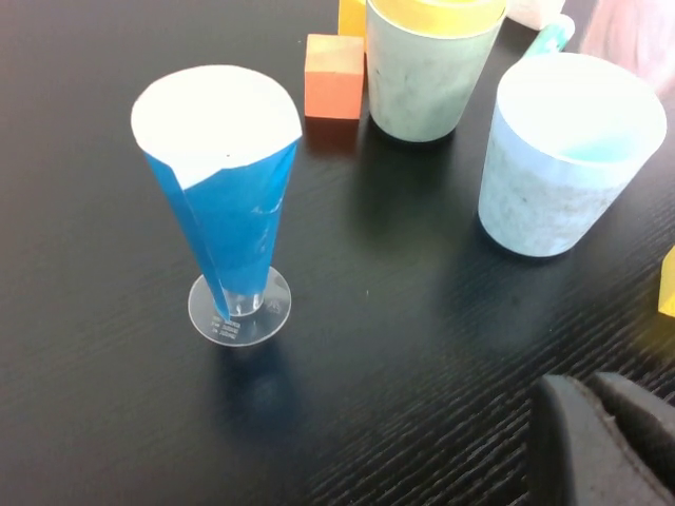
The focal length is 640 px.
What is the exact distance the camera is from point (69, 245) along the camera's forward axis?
1.186ft

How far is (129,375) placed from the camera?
1.031 feet

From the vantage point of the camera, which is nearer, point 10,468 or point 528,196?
point 10,468

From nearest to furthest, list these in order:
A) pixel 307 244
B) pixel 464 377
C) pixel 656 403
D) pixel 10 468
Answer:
pixel 656 403
pixel 10 468
pixel 464 377
pixel 307 244

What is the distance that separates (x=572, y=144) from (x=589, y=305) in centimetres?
9.0

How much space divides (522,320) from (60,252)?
256 mm

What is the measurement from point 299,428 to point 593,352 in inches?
6.23

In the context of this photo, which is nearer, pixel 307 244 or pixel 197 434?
pixel 197 434

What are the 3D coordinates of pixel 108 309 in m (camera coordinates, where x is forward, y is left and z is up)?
(0.337, 0.121, -0.026)

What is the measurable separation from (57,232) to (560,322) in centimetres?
28.4

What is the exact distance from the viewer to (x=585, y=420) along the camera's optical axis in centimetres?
9.5

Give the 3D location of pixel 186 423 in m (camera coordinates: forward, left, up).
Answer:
(0.301, 0.072, -0.076)

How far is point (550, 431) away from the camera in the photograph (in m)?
0.103

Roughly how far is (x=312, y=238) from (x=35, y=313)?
6.00 inches

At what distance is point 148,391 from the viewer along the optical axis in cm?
31.0

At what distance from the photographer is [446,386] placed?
1.050ft

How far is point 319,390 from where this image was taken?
1.032 ft

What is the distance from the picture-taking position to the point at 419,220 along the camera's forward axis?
15.31 inches

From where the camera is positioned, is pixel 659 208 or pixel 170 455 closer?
pixel 170 455

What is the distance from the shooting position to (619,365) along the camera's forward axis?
33.3cm

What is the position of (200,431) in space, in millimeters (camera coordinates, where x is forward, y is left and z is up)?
(298, 64, -79)

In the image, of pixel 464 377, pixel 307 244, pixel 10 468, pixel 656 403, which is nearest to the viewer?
pixel 656 403

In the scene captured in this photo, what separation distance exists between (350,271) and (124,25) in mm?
286
